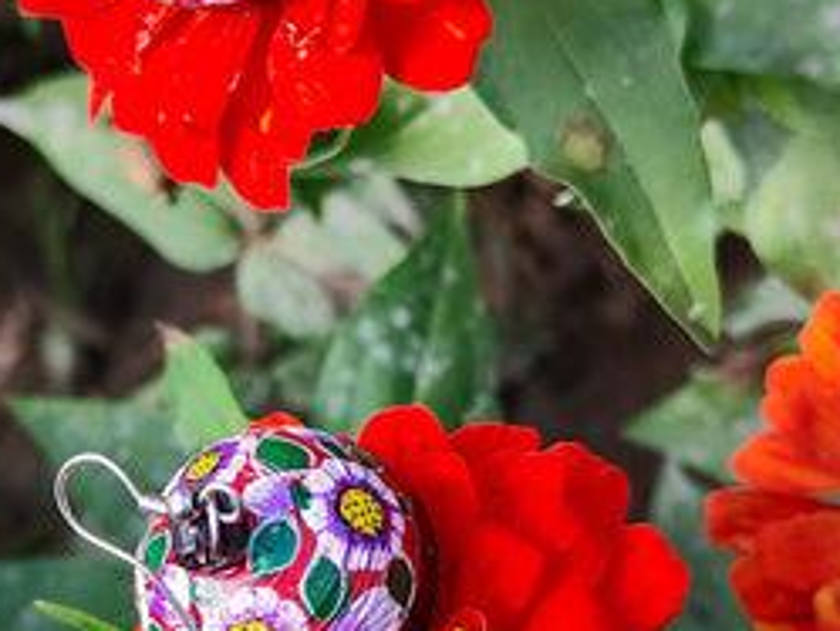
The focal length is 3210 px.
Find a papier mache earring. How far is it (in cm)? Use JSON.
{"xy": [271, 568], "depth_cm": 26.3}
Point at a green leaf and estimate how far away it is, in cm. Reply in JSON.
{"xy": [605, 92], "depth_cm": 30.9}
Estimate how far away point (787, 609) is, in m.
0.311
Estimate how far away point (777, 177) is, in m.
0.354
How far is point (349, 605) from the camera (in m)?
0.265
